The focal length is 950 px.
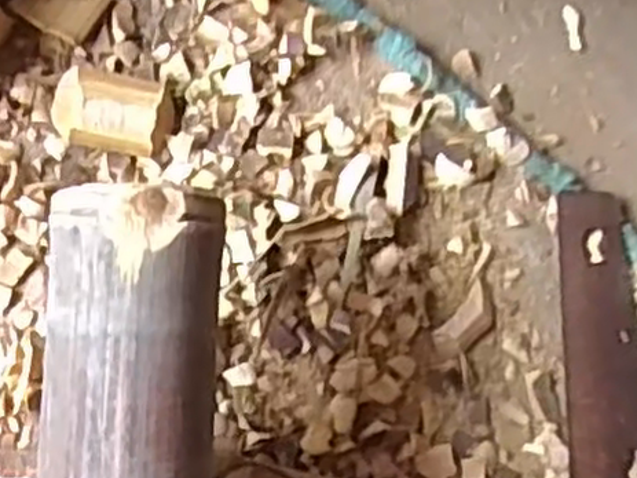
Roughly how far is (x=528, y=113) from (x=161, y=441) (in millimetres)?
320

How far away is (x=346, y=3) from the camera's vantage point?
540 millimetres

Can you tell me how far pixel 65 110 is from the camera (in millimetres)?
474

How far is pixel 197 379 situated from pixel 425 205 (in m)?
0.217

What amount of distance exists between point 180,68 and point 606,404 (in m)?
0.287

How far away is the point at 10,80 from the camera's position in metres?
0.477

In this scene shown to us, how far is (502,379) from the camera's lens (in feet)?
1.789

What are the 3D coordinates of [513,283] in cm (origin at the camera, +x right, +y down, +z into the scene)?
(10.0, 2.5, 55.4)

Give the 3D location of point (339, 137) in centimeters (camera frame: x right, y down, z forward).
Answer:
(0.7, -5.4, 52.8)

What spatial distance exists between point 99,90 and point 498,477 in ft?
0.957

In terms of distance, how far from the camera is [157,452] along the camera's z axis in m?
0.353

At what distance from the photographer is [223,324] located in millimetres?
492

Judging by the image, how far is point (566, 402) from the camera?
1.796 feet

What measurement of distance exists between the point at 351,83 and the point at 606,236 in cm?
16.3

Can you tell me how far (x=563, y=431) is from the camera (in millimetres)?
546

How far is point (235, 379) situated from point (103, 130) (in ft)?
0.475

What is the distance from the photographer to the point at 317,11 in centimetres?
52.1

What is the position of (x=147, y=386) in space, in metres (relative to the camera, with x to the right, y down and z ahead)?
(-0.064, 0.056, 0.352)
